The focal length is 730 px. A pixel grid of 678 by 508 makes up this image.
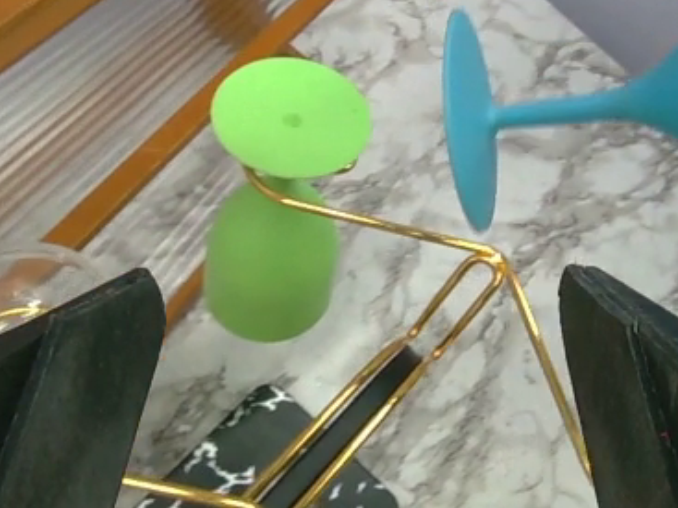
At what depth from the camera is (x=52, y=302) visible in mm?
287

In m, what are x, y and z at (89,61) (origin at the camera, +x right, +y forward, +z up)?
(-0.194, 0.567, 0.150)

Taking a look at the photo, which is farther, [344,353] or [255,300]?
[344,353]

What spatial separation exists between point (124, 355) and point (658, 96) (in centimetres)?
16.9

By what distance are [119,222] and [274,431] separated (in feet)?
0.711

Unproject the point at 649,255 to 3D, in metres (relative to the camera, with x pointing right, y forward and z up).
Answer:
(0.314, 0.712, -0.002)

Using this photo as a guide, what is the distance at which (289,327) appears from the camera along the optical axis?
448 mm

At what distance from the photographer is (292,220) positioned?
39.3cm

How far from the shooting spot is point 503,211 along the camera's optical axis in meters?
0.700

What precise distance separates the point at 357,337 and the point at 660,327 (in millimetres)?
510

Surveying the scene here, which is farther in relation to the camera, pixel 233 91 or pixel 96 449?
pixel 233 91

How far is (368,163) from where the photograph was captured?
0.692 m

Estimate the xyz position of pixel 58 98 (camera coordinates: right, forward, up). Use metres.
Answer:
(-0.210, 0.549, 0.117)

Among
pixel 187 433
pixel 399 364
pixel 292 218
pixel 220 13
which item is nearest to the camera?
pixel 399 364

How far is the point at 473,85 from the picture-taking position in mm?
227

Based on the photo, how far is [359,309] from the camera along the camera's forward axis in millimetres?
620

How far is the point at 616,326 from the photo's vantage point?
111mm

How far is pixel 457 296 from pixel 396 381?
35.9 centimetres

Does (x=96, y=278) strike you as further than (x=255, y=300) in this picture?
No

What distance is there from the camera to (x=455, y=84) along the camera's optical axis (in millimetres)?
215

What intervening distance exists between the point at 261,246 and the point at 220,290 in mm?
51

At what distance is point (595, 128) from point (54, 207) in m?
0.554

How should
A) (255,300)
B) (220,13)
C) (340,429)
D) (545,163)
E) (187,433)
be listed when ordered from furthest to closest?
(545,163) > (220,13) > (187,433) > (255,300) > (340,429)
